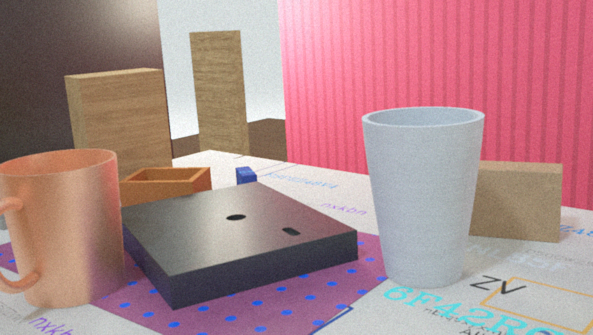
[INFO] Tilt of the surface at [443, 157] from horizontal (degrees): 84
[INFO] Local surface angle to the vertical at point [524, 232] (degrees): 0
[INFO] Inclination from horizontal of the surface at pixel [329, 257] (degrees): 90
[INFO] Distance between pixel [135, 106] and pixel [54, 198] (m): 0.341
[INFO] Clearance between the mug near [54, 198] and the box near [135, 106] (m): 0.213
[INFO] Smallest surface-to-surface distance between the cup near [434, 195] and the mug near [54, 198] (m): 0.210
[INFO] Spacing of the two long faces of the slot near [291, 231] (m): 0.010
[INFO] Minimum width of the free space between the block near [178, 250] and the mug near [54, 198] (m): 0.014
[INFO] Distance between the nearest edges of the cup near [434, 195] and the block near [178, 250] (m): 0.026
